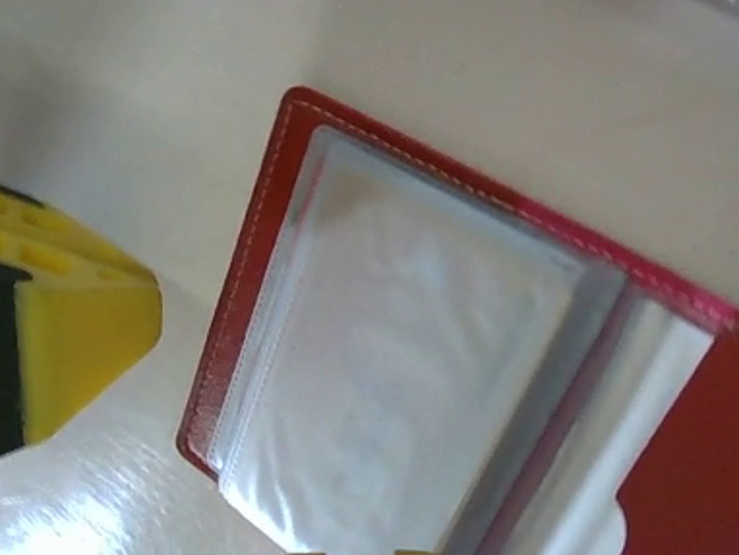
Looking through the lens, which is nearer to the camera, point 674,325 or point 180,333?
point 674,325

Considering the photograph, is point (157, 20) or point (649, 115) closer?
point (649, 115)

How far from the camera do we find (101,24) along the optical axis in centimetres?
20.4

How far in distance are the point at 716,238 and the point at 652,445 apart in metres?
0.04

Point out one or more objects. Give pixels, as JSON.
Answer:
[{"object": "clear pockets", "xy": [393, 416]}]

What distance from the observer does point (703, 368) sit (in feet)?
0.43

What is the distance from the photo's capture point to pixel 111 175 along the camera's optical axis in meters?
0.21

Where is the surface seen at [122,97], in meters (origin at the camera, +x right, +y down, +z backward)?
(-0.066, -0.048, -0.204)

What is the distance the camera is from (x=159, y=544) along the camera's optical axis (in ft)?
0.74

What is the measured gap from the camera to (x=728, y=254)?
0.428 feet

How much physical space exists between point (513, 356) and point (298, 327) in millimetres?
50

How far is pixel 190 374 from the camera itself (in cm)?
20.6

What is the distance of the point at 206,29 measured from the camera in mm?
185

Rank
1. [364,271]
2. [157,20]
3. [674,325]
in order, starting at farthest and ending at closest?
[157,20], [364,271], [674,325]

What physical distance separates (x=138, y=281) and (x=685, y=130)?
112mm

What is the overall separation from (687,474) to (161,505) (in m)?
0.15

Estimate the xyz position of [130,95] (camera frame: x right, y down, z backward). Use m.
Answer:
(-0.063, -0.048, -0.202)

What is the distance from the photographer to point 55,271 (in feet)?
0.51
